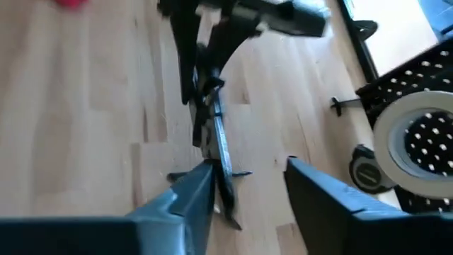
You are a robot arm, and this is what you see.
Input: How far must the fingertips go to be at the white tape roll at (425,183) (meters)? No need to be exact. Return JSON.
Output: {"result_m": 0.26}
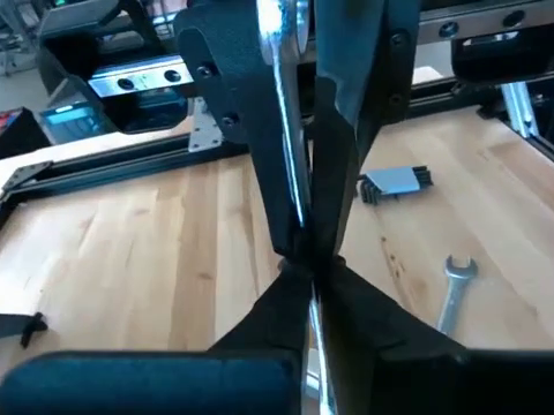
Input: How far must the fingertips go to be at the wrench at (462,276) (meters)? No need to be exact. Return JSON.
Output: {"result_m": 0.27}
